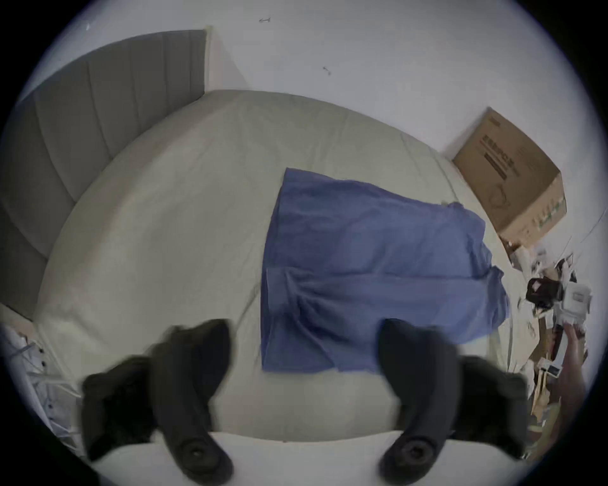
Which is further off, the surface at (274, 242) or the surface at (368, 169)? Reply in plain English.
The surface at (368, 169) is farther.
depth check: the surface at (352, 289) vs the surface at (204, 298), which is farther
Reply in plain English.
The surface at (352, 289), I'd say.
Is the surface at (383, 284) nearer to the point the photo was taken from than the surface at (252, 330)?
nope
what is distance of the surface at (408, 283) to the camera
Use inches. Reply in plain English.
Estimated at 9.8 inches.
